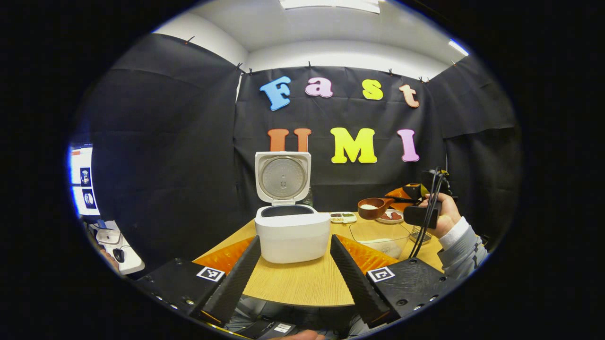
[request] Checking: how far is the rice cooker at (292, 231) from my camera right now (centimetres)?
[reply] 35.7 centimetres
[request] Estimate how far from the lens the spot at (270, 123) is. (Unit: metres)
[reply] 1.020 metres
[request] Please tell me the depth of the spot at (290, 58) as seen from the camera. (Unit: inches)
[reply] 39.5 inches
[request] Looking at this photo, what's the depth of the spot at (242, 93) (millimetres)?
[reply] 1009 millimetres
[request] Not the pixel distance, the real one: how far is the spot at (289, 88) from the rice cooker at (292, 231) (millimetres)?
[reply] 1115 millimetres
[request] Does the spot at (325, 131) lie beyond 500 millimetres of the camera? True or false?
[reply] true
